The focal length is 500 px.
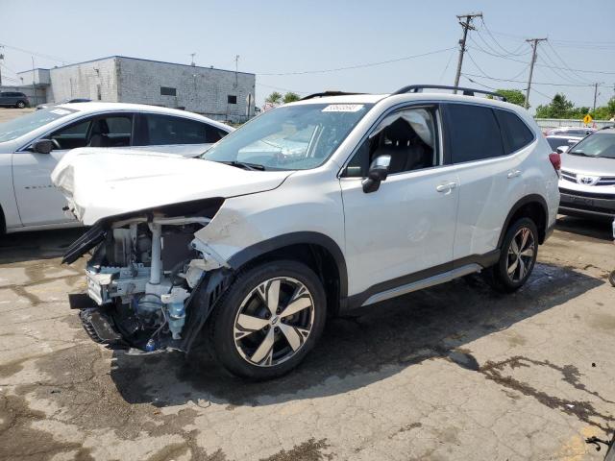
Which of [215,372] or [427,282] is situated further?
[427,282]

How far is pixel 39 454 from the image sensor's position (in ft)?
8.34

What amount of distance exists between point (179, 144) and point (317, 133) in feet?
11.3

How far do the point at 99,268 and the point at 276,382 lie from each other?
4.42 feet

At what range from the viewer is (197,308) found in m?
2.92

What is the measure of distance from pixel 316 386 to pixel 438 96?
2.56 m

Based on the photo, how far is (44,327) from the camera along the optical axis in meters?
3.99

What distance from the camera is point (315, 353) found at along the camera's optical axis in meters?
3.71

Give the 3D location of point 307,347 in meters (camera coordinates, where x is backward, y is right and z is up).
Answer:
(-3.37, 0.00, -0.78)

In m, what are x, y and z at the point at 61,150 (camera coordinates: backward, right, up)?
(-5.89, -2.90, 0.94)

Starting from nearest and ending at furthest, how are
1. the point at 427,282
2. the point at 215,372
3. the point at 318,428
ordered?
the point at 318,428 < the point at 215,372 < the point at 427,282

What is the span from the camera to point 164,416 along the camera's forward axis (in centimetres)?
290

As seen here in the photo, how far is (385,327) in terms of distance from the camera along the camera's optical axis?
4.25m

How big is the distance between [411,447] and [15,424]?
2187mm

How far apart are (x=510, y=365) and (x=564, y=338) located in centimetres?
84

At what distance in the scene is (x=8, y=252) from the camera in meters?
5.88

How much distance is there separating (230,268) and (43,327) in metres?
2.09

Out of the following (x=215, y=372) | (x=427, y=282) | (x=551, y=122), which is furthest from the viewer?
(x=551, y=122)

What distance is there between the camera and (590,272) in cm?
611

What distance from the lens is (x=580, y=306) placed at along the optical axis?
4.93m

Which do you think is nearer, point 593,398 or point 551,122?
point 593,398

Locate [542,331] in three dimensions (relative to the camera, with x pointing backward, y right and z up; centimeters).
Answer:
(-429, 201, -87)
